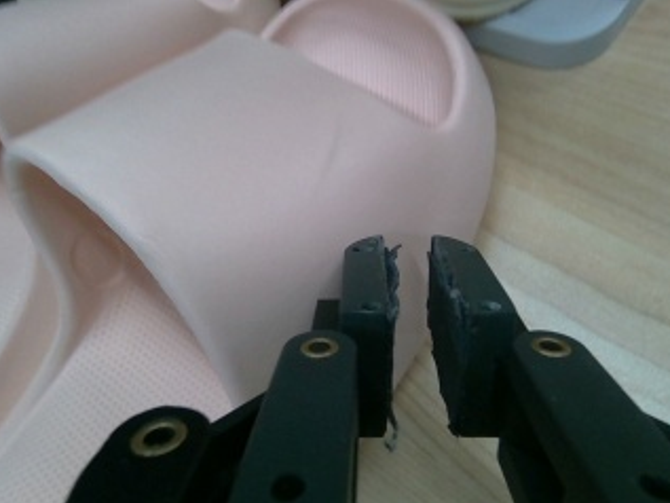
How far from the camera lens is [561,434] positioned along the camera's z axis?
53 mm

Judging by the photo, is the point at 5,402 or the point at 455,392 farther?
the point at 5,402

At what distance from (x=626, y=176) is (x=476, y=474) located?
4.06 inches

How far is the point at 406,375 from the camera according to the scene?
0.134 meters

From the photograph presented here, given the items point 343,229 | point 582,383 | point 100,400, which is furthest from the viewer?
point 100,400

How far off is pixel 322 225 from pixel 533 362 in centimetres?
4.7

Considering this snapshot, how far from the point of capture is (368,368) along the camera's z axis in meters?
0.076

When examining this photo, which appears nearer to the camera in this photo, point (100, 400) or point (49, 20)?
point (49, 20)

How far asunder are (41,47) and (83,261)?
0.069 meters

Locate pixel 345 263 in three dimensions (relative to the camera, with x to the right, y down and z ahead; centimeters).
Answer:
(0.2, 0.2, 9.0)

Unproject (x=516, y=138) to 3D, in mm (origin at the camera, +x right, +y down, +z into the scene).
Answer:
(65, -40, 159)

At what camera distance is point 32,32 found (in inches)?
5.47

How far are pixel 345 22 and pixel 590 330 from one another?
0.435ft

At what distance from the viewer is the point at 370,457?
5.08 inches

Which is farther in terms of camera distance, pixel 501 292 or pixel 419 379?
pixel 419 379

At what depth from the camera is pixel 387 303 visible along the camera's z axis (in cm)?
7.8

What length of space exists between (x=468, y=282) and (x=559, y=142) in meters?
0.100

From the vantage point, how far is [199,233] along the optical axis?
104 millimetres

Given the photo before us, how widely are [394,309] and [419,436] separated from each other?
6.5 cm

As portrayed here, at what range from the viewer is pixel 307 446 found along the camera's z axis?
54 mm

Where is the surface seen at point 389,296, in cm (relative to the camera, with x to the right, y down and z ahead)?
(1.0, 0.8, 8.1)

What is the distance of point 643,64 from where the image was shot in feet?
0.512

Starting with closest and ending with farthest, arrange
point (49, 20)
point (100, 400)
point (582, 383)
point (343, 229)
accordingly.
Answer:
point (582, 383)
point (343, 229)
point (49, 20)
point (100, 400)
